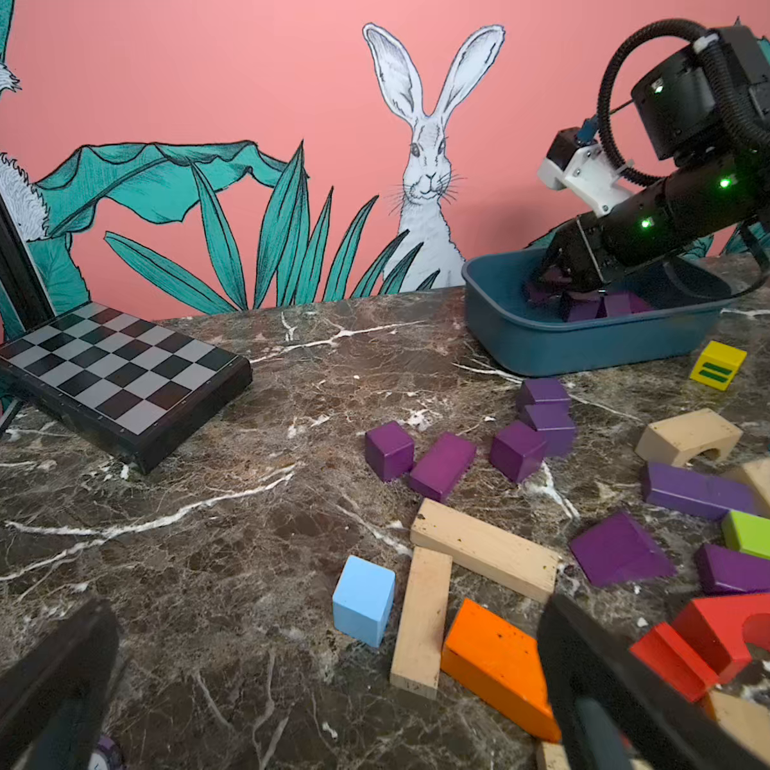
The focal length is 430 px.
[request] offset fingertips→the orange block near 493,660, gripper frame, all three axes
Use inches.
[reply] Shift 3.3 inches to the right, 5.1 inches down and 2.7 inches forward.
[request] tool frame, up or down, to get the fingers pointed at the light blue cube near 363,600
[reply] For pointing at the light blue cube near 363,600, the required vertical shift in the gripper's frame is down.
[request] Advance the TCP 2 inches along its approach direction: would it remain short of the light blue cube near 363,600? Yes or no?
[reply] yes
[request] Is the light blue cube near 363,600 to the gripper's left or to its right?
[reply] right
